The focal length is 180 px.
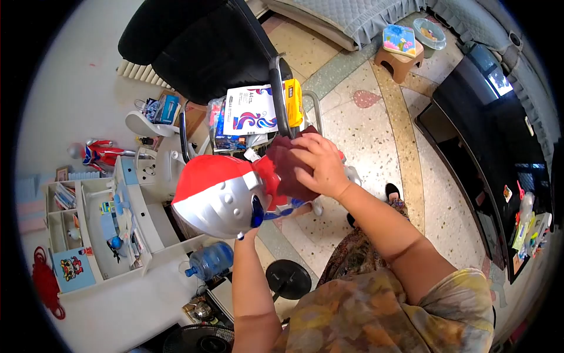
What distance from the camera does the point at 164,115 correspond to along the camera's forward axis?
115.7 cm

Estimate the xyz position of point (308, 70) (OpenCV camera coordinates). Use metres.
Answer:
(0.129, -0.849, 1.169)

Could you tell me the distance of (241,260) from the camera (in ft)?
1.109

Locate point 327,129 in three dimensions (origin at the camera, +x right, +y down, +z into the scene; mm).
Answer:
(236, -358, 1141)

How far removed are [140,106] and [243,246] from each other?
1.743m

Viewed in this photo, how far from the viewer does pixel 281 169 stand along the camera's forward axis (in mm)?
335

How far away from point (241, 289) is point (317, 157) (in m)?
0.296

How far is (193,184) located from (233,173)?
61mm

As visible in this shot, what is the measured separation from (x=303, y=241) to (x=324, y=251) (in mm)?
175

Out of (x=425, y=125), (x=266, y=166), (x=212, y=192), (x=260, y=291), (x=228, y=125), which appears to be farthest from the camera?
(x=425, y=125)

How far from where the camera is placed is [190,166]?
236mm

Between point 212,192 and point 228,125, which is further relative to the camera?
point 228,125

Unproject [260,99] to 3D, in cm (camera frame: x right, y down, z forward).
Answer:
(-14.4, -38.8, 76.0)

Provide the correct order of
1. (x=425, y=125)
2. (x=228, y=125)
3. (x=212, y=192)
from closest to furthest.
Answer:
(x=212, y=192)
(x=228, y=125)
(x=425, y=125)

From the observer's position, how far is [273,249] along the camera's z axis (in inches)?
52.52

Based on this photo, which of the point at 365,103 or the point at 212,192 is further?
the point at 365,103

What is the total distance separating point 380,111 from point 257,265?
1.130m

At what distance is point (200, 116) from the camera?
1.403 metres

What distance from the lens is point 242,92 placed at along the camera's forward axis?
75.2 cm

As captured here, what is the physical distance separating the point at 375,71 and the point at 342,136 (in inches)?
22.08

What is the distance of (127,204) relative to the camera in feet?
2.894

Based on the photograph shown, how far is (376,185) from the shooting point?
1.054 m

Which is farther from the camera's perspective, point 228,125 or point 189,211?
point 228,125
